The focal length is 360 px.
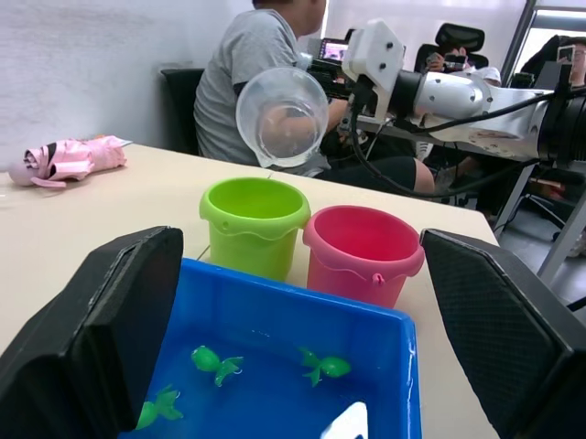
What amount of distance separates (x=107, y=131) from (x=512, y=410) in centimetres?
87.5

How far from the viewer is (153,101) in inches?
35.30

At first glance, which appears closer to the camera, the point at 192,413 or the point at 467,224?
the point at 192,413

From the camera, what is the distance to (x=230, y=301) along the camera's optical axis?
1.017 ft

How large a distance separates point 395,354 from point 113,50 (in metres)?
0.831

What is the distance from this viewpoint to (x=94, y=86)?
2.425 ft

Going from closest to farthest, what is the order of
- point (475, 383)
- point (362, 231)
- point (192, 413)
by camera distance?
point (475, 383) < point (192, 413) < point (362, 231)

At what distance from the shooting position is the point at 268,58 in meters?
0.879

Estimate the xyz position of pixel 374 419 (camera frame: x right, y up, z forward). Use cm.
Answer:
(6.2, -14.7, 26.3)

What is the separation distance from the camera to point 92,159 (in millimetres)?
629

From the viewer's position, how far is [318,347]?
299 millimetres

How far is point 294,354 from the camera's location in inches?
11.97

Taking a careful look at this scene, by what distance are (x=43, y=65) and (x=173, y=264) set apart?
734mm

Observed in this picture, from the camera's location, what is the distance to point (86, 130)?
73.3cm

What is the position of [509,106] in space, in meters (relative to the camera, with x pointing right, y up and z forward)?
(0.202, 0.104, 0.327)

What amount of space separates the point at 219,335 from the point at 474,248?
0.277 meters

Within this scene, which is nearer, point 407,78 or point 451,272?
point 451,272

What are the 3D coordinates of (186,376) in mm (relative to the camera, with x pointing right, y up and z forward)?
(-81, -123, 282)

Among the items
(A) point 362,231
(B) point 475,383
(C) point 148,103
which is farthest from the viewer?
(C) point 148,103

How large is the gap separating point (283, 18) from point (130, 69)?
405 mm

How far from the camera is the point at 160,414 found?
0.826 ft

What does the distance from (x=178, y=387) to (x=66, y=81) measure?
65.5 centimetres
